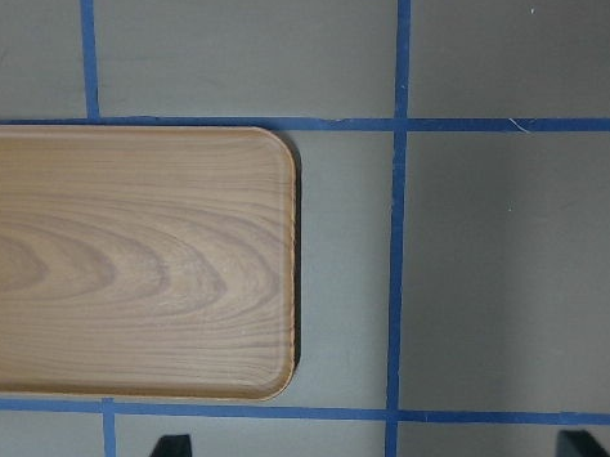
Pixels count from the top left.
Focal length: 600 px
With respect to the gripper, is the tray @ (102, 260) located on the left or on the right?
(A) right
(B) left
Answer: B
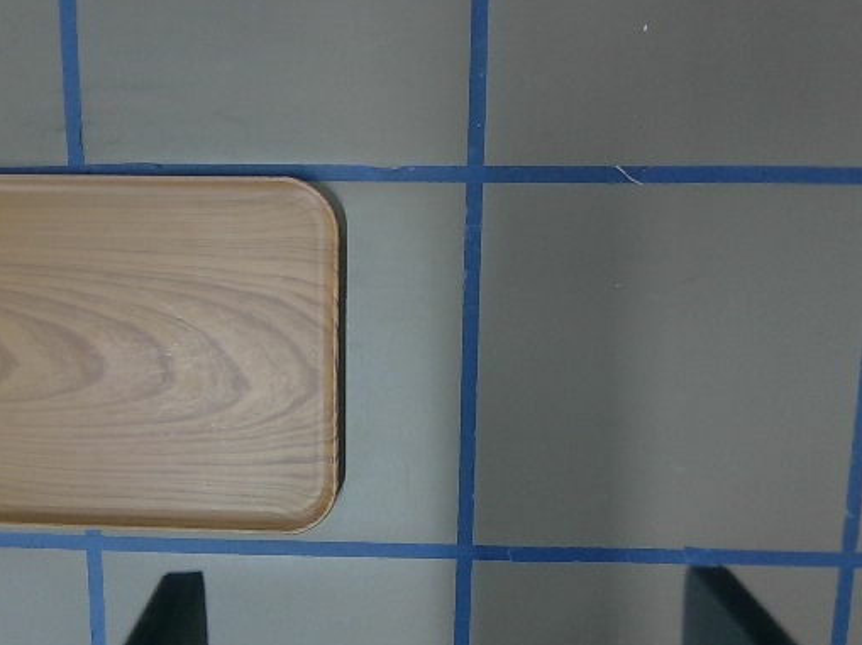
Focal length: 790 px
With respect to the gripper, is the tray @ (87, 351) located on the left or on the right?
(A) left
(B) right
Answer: A
